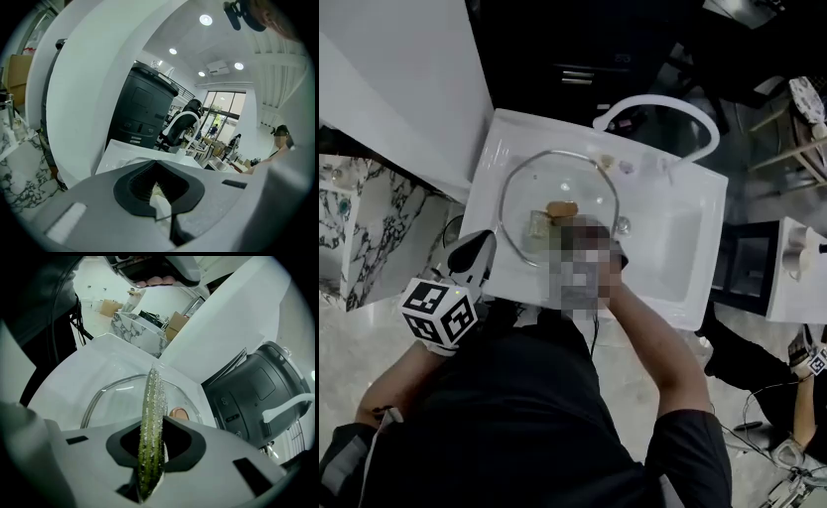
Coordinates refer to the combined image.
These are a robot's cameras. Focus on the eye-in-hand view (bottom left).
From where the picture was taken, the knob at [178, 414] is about 10.9 cm away.
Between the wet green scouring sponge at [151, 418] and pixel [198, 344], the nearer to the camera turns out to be the wet green scouring sponge at [151, 418].
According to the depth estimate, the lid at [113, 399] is 13.6 cm from the camera.
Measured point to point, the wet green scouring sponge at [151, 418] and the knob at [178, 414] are 5.9 cm apart.
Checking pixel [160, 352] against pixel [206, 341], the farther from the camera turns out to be pixel [160, 352].
